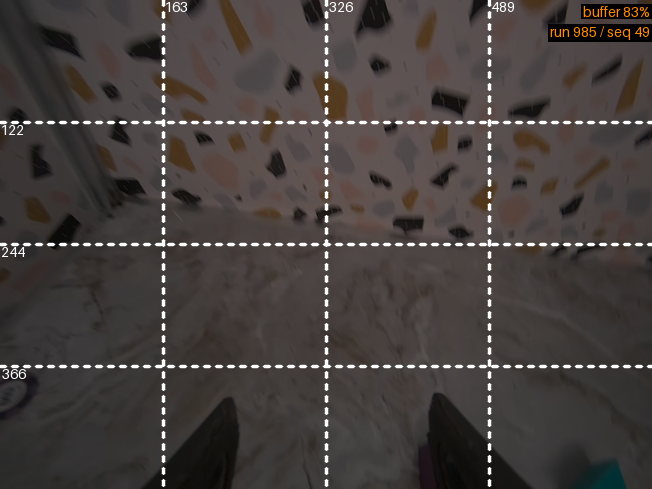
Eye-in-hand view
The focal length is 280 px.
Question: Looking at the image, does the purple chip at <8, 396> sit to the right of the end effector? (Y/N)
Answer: N.

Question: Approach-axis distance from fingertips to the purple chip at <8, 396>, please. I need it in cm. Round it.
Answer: About 11 centimetres.

